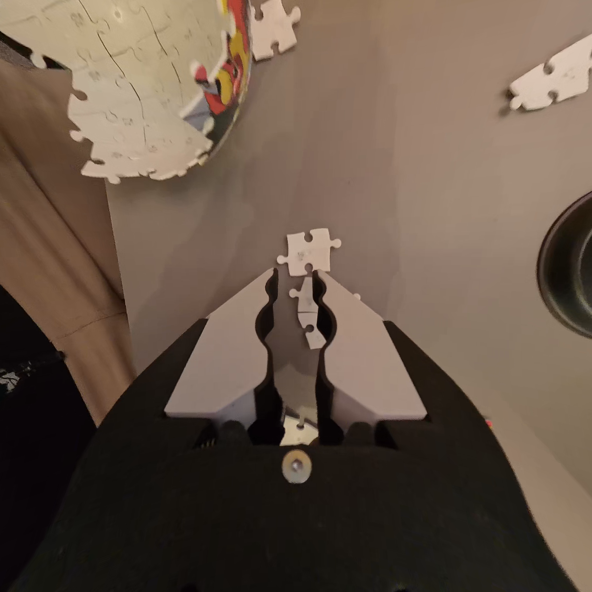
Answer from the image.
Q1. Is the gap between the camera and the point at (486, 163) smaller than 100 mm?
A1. nope

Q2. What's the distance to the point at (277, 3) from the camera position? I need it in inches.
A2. Its depth is about 5.7 in.

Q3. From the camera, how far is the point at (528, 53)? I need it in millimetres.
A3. Its depth is about 134 mm.

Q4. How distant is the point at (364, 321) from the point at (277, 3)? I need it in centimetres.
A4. Straight line: 18.9 cm.

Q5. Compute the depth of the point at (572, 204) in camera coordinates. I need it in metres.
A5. Maybe 0.141 m.

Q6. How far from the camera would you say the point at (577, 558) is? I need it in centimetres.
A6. Close to 16.2 cm.

